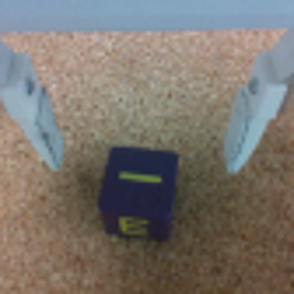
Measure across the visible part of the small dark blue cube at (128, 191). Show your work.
Actual span ~ 3.3 cm
Edge pixels: (104, 189), (173, 196)
Span in pixels = sqrt((173 - 104)**2 + (196 - 189)**2) = 69 px
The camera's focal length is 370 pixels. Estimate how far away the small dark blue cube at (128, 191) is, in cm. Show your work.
Distance = focal length * actual span / span in pixels = 370 * 3.3 / 69 = 17.7 cm
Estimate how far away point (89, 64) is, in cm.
26.0
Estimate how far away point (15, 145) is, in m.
0.226
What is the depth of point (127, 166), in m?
0.179
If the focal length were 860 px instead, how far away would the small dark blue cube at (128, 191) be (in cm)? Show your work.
Distance = focal length * actual span / span in pixels = 860 * 3.3 / 69 = 41.1 cm
